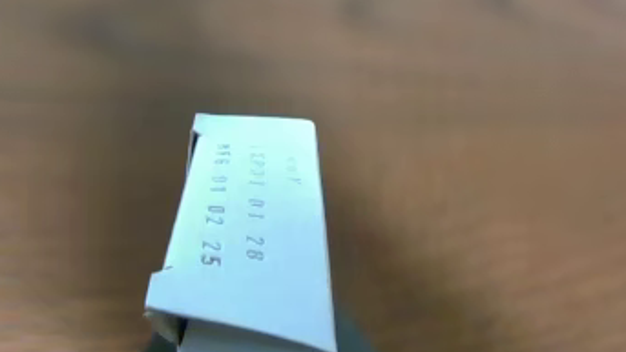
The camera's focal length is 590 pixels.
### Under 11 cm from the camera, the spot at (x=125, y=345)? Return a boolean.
false

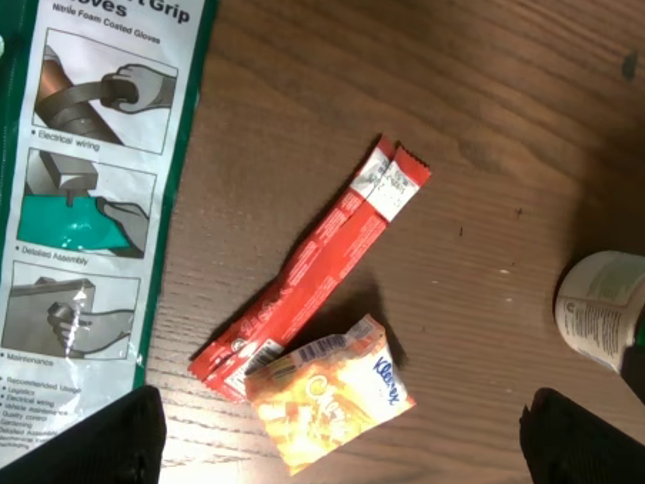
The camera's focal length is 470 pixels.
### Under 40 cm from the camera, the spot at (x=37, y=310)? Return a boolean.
true

